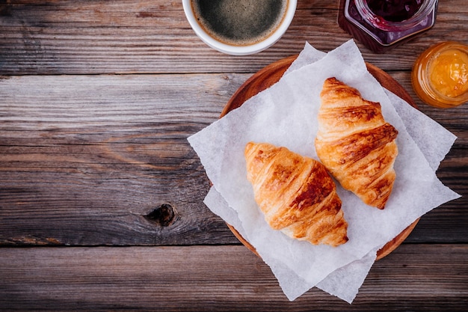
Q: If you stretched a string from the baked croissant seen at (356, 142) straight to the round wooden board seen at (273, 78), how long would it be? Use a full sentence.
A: The round wooden board seen at (273, 78) lies at a distance from the baked croissant seen at (356, 142) of about 4.3 inches.
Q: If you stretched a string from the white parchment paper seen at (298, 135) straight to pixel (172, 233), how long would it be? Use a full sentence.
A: Pixel (172, 233) lies at a distance from the white parchment paper seen at (298, 135) of about 7.1 inches.
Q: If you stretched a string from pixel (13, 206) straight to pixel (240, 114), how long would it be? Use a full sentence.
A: Pixel (240, 114) lies at a distance from pixel (13, 206) of about 11.0 inches.
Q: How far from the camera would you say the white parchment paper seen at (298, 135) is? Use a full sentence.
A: The depth of the white parchment paper seen at (298, 135) is 25.6 inches.
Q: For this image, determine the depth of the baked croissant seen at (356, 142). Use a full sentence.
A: The range from the camera to the baked croissant seen at (356, 142) is 23.9 inches.
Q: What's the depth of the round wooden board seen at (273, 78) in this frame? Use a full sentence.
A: The estimated depth of the round wooden board seen at (273, 78) from the camera is 25.5 inches.
